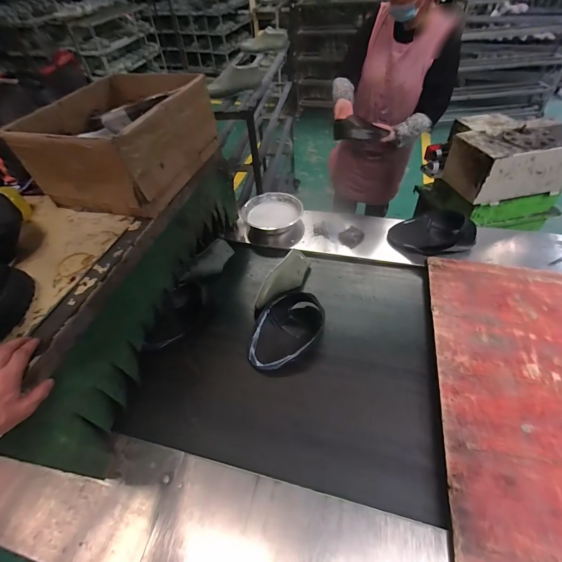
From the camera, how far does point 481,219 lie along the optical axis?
1.31 meters

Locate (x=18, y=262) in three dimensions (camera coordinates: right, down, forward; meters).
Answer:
(-0.558, -0.040, 0.637)

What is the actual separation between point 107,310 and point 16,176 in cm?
57.2

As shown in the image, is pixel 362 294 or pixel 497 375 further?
pixel 362 294

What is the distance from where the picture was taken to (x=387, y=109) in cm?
142.3

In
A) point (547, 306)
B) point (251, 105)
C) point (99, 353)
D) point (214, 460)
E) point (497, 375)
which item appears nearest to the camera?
point (99, 353)

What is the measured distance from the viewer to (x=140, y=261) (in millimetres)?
676

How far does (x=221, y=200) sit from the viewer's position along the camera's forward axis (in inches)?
41.90

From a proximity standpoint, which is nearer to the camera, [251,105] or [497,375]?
[497,375]

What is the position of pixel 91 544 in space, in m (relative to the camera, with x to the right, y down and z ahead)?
(-0.376, 0.525, 0.597)

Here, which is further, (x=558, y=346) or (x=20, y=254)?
(x=558, y=346)

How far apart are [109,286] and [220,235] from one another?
0.54 meters

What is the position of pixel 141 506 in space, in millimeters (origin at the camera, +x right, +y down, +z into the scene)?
(-296, 479, 637)

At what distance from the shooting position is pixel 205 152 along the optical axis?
2.879ft

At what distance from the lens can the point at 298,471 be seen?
679 mm

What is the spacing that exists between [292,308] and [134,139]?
2.024 feet

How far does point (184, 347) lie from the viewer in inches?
32.44

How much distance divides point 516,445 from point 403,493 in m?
0.27

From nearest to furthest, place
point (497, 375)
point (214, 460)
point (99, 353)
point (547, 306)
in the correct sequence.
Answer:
point (99, 353) → point (214, 460) → point (497, 375) → point (547, 306)

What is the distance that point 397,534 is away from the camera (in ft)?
1.90

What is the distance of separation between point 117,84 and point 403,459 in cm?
128.6

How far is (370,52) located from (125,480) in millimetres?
1845

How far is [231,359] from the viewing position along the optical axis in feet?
2.77
